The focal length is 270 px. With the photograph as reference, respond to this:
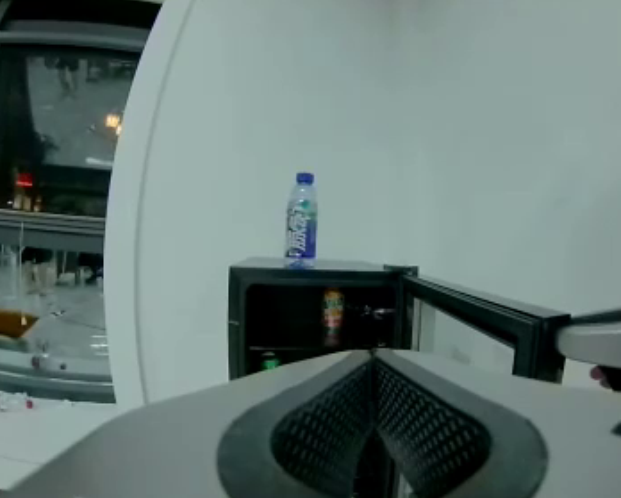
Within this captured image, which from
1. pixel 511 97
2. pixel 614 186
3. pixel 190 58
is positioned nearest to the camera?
pixel 614 186

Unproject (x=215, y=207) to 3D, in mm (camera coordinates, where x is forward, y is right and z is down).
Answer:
(843, -303, -124)

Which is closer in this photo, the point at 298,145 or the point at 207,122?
the point at 207,122

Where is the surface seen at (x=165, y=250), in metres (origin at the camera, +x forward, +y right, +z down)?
(0.803, -0.443, 0.012)

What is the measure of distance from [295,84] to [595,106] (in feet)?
3.194

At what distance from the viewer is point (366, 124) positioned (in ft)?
3.291

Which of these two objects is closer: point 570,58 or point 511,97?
point 570,58

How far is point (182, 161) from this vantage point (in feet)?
2.636

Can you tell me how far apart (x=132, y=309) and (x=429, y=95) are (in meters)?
1.309

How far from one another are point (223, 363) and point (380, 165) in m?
0.928

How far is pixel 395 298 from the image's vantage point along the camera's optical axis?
0.579m

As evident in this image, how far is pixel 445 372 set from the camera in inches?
3.39

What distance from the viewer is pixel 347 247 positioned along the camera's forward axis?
99.5cm

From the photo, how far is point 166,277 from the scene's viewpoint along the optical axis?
808 mm

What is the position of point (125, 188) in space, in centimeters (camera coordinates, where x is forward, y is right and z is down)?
(74.1, -55.6, -16.4)

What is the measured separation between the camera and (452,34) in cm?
78.6

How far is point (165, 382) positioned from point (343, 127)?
1087mm

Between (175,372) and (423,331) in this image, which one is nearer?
(423,331)

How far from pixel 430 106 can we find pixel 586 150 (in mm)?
631

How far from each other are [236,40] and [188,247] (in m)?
0.748

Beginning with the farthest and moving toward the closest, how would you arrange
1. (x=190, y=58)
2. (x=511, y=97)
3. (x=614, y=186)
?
(x=190, y=58), (x=511, y=97), (x=614, y=186)

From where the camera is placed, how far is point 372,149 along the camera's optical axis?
1.016 m

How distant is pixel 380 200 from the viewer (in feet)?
3.401
